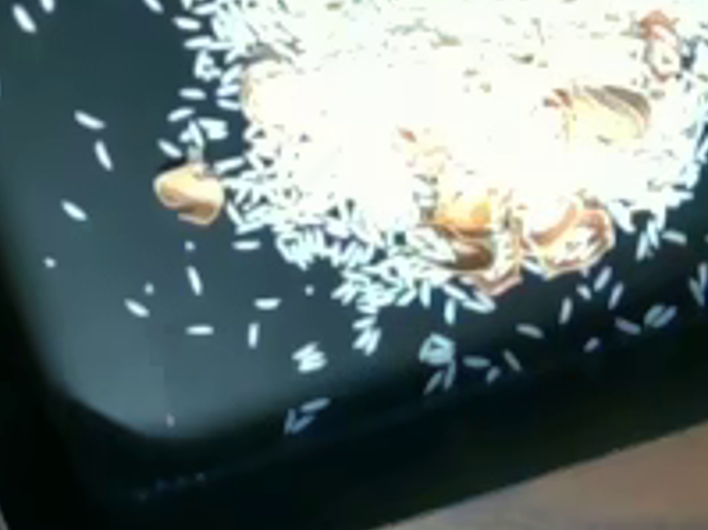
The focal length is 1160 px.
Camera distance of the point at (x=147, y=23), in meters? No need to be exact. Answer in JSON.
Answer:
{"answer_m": 0.26}
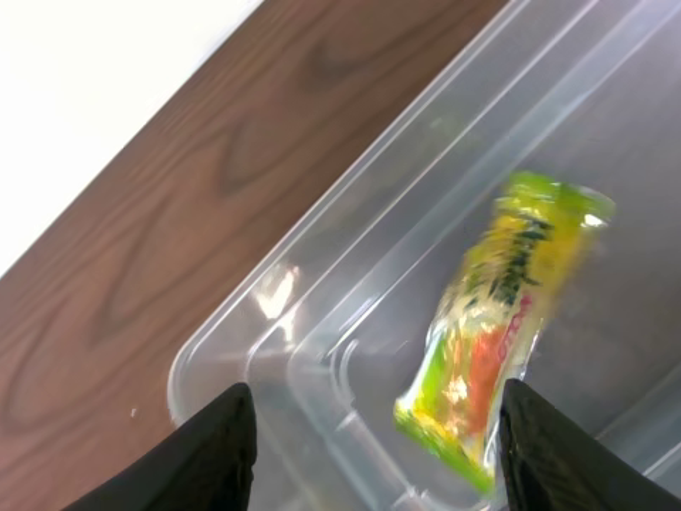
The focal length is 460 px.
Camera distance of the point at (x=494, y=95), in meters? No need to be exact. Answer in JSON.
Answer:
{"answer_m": 0.24}
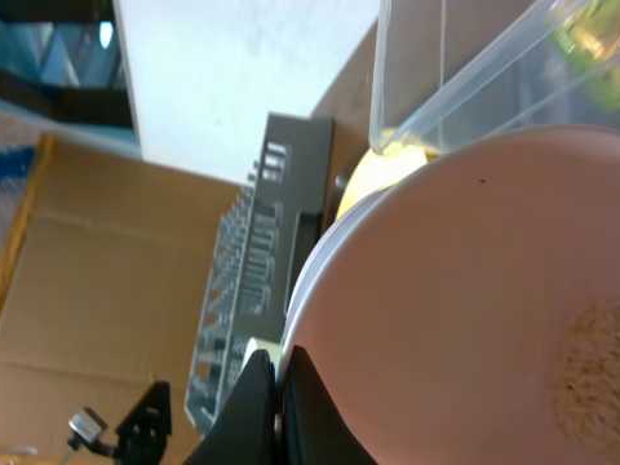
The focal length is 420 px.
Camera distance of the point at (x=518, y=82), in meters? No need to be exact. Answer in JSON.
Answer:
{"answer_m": 0.25}
